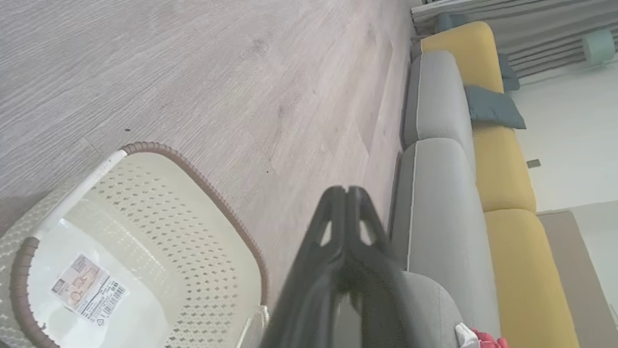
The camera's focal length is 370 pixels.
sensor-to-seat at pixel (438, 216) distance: 4.8 feet
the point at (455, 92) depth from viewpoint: 7.5 feet
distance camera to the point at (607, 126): 9.1 feet
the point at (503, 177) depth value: 7.5 feet
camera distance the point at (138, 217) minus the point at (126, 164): 0.3 feet
